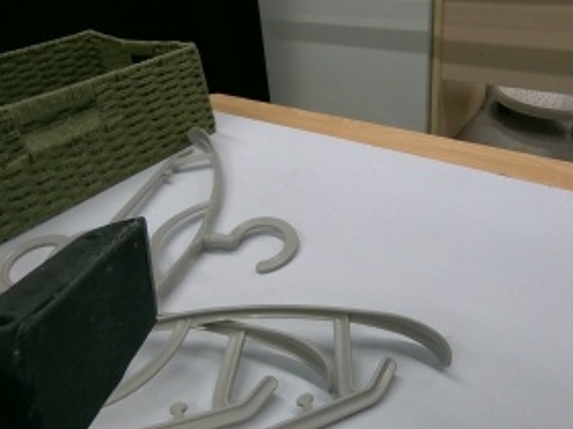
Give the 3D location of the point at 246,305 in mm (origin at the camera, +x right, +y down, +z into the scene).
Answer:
(-28, 66, 328)

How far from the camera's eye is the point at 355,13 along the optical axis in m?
1.518

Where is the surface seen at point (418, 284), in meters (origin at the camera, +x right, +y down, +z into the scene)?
(0.101, 0.054, 0.332)

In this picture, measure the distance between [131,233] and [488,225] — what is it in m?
0.356

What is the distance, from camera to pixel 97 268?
75 millimetres

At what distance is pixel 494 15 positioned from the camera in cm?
129.0

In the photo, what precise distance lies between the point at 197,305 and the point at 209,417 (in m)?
0.098

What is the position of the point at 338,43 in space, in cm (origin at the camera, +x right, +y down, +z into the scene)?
(19.5, -63.2, 161.7)

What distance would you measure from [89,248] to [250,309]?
0.852ft

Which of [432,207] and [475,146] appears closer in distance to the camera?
[432,207]

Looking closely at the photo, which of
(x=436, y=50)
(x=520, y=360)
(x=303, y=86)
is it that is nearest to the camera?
(x=520, y=360)

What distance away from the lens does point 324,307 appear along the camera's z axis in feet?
1.034

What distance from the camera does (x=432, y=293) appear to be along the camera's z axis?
323mm

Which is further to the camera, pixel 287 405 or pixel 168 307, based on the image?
pixel 168 307

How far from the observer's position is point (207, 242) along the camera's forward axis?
40.4 centimetres

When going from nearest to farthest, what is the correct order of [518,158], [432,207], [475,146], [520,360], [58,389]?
[58,389] < [520,360] < [432,207] < [518,158] < [475,146]

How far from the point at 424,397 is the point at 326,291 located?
0.360 feet

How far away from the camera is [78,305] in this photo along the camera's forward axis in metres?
0.070

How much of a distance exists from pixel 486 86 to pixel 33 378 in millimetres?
2179

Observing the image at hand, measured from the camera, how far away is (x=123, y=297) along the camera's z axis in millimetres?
82

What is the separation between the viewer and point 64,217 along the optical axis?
488 mm

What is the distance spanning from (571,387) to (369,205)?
22.9cm

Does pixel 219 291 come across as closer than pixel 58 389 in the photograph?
No
